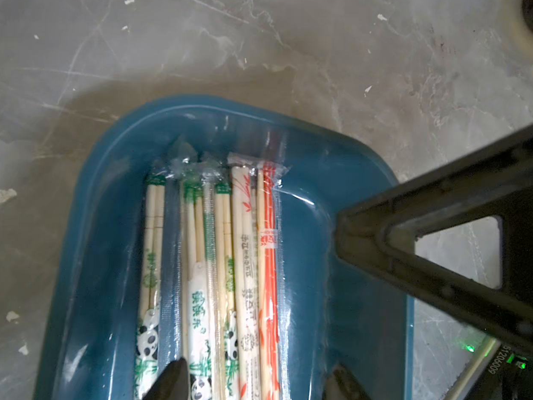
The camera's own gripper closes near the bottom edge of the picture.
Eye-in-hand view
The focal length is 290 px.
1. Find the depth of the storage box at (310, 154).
About 165 millimeters
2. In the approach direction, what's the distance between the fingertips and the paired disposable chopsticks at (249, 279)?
About 70 millimeters
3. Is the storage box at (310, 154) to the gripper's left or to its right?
Right
